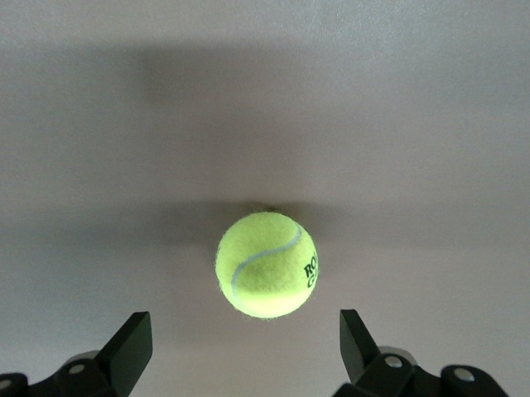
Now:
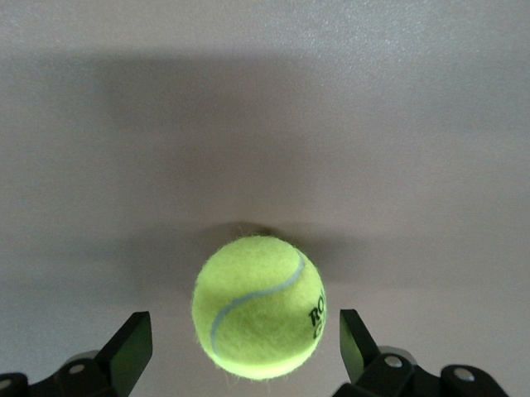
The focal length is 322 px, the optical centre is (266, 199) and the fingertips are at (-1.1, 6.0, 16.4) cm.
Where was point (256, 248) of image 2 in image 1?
[264, 220]
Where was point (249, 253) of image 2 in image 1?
[259, 224]
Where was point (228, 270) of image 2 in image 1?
[244, 236]
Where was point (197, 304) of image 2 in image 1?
[220, 262]
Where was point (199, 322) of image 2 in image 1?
[222, 275]
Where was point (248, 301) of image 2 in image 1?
[259, 258]
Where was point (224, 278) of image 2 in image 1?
[241, 242]
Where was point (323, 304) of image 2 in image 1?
[315, 263]
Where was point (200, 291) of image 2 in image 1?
[223, 252]
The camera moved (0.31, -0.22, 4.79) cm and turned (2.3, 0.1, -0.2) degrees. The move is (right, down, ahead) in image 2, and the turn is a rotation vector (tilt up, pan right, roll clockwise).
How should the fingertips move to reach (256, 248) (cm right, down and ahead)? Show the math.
In image 1: (264, 220)
Lens distortion: small
Without the rotation = (264, 220) rotated by (-2.3, -0.1, 0.2) degrees = (263, 233)
Parallax in y = 233 - 248 = -15 px
Pixels from centre = 233 - 199 = 34 px
Depth = (focal length * move down - pixels from centre * move ahead) / parallax = (322 * (-0.22) - 34 * 4.79) / (-15) = (-70.84 - 162.86) / (-15) = -233.7 / (-15) = 15.6 cm
Right of the camera = (x - centre x) * depth / focal length = (256 - 266) * 15.6 / 322 = -0.5 cm
Down from the camera = (y - centre y) * depth / focal length = (248 - 199) * 15.6 / 322 = 2.4 cm
From the fingertips = (right, down, depth) - fingertips = (-0.5, 2.4, 15.6) - (-1.1, 6.0, 16.4) = (0.6, -3.6, -0.8) cm
If I closed now, would that point be between the fingertips? no
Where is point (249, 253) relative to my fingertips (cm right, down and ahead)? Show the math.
In image 1: (259, 224)
Lens distortion: small
Without the rotation = (259, 224) rotated by (-2.3, -0.1, 0.2) degrees = (258, 237)
Parallax in y = 237 - 253 = -16 px
Pixels from centre = 237 - 199 = 38 px
Depth = (focal length * move down - pixels from centre * move ahead) / parallax = (322 * (-0.22) - 38 * 4.79) / (-16) = (-70.84 - 182.02) / (-16) = -252.86 / (-16) = 15.8 cm
Right of the camera = (x - centre x) * depth / focal length = (249 - 266) * 15.8 / 322 = -0.8 cm
Down from the camera = (y - centre y) * depth / focal length = (253 - 199) * 15.8 / 322 = 2.6 cm
From the fingertips = (right, down, depth) - fingertips = (-0.8, 2.6, 15.8) - (-1.1, 6.0, 16.4) = (0.3, -3.4, -0.6) cm
If I closed now, would that point be between the fingertips? no
